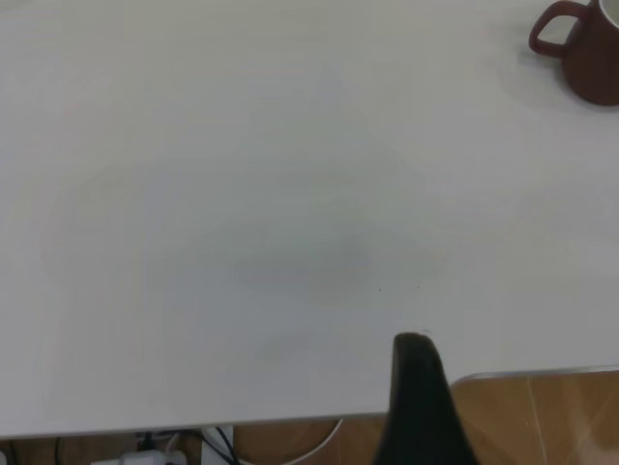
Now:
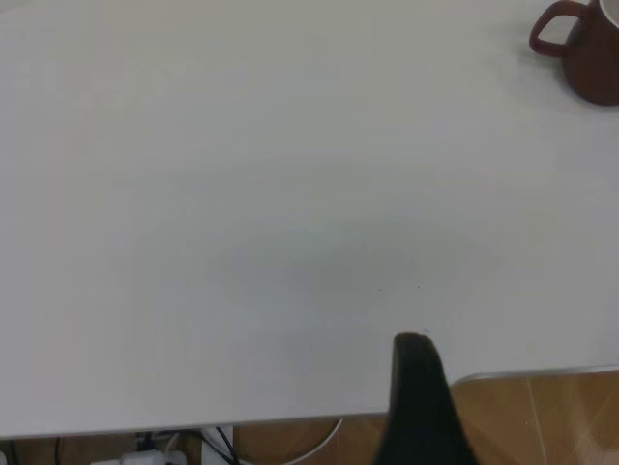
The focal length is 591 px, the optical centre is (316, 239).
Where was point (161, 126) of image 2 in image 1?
[160, 126]
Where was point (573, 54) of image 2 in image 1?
[572, 55]
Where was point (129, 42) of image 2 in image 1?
[128, 42]
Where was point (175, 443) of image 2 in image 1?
[175, 443]
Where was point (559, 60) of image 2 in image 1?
[558, 60]
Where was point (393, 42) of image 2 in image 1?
[392, 42]
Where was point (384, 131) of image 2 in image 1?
[383, 131]
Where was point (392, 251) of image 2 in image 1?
[391, 251]
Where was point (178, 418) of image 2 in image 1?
[177, 418]
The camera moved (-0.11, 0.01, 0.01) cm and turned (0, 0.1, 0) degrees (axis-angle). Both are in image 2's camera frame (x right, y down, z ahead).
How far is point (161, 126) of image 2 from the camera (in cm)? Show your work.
Same point in image 1: (160, 126)
Lens distortion: small
Without the rotation = (160, 126) rotated by (0, -0.1, 0) degrees = (159, 126)
Disparity in x = 159 - 161 = -2 px, too small to triangulate
Depth ~ 54.6 cm
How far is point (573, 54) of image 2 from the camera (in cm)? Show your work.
Same point in image 1: (572, 55)
Lens distortion: small
Without the rotation = (572, 55) rotated by (0, -0.1, 0) degrees = (571, 55)
Disparity in x = 571 - 573 = -2 px, too small to triangulate
Depth ~ 52.8 cm
